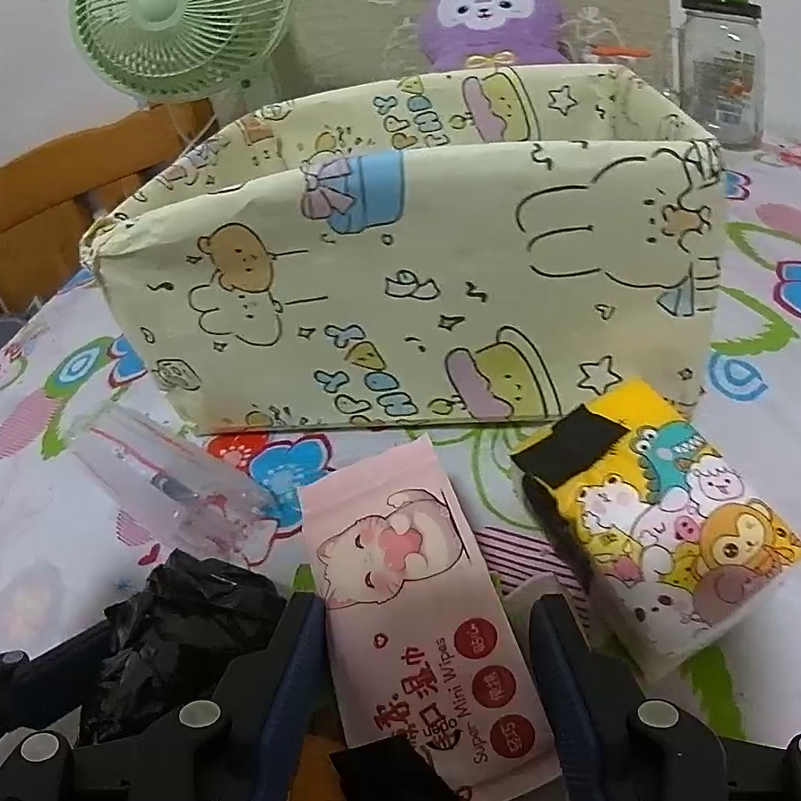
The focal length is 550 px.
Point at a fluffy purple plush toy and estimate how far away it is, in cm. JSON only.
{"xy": [494, 14], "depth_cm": 36.9}
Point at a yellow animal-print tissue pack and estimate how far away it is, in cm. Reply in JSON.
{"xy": [667, 536], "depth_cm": 12.5}
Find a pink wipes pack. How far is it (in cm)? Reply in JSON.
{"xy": [429, 666], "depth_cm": 10.4}
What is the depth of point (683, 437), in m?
0.140
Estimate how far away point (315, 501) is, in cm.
13.7
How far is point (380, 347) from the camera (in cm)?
16.7
